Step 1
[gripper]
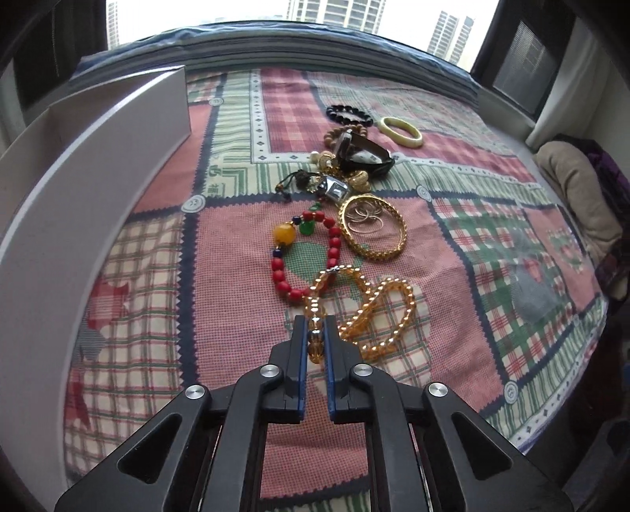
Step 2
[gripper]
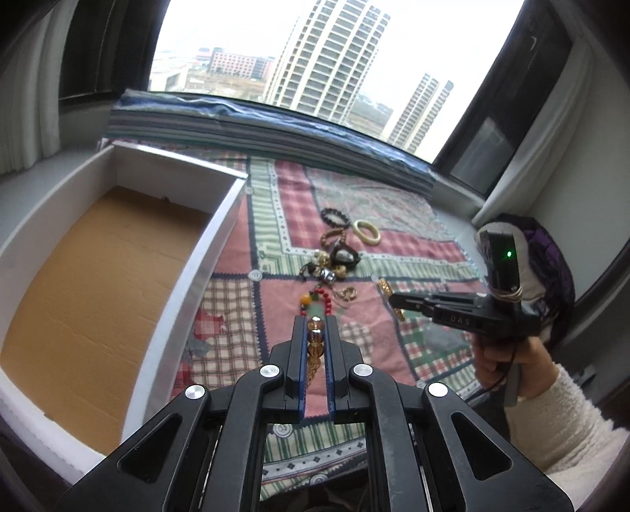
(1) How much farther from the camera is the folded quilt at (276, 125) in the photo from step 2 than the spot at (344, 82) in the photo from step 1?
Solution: 19.0 centimetres
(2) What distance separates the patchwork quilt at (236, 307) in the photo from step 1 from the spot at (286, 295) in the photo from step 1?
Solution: 3.6 centimetres
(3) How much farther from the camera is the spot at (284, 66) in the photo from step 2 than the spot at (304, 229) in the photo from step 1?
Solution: 40.3 centimetres
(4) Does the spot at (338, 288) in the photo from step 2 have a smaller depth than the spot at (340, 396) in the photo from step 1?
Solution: No
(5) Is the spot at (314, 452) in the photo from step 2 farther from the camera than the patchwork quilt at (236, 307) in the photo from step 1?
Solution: Yes
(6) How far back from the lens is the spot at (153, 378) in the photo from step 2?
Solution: 15.2 centimetres
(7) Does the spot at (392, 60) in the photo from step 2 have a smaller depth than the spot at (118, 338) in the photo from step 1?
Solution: No
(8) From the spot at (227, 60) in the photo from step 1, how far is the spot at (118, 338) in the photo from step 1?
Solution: 56.0 centimetres
